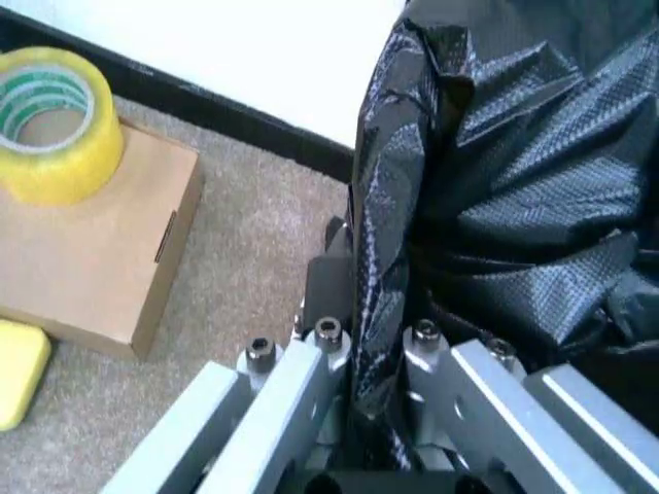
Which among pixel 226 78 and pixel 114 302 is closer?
pixel 114 302

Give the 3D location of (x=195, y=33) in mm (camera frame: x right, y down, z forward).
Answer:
(-163, -195, 398)

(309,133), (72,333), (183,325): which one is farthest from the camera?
(309,133)

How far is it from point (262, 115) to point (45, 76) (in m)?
0.235

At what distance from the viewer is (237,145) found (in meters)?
0.490

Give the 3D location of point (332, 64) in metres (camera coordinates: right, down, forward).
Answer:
(0.002, -0.167, 0.400)

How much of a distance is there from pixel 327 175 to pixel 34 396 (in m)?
0.393

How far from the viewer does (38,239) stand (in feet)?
1.025

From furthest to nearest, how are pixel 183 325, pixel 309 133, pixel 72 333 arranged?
pixel 309 133, pixel 183 325, pixel 72 333

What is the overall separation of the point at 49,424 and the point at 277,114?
0.359m

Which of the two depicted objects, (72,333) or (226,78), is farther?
(226,78)

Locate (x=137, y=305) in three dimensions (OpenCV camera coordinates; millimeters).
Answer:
(-185, 40, 316)

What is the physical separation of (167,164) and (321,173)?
0.721 ft

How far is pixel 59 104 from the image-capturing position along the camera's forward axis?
1.167 feet

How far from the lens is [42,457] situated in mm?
298

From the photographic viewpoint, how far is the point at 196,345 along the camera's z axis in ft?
1.227

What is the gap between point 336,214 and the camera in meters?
0.495

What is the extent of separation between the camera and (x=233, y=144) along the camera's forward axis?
1.601 ft

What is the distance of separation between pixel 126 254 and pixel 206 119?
0.205 m

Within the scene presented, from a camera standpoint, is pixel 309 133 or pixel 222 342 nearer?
pixel 222 342

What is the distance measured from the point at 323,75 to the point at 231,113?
141 mm

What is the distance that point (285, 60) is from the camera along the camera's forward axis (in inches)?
15.93

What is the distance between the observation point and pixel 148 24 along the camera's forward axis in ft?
1.304
